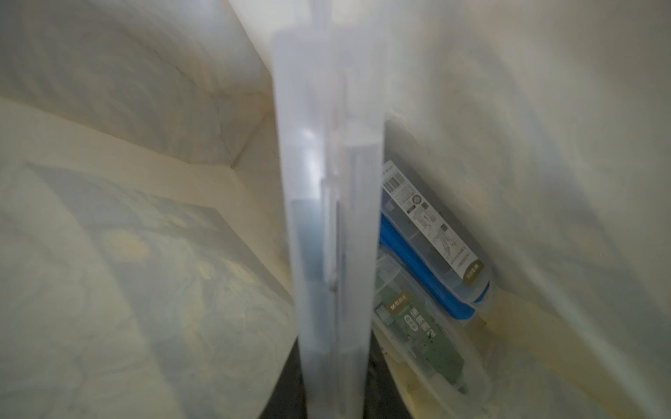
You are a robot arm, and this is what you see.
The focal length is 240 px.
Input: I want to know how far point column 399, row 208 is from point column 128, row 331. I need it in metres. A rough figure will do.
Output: 0.17
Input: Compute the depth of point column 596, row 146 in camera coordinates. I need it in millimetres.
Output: 68
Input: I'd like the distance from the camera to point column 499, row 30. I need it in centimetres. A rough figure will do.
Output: 8
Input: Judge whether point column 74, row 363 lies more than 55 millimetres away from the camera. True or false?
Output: true
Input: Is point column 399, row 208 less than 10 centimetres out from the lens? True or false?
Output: false
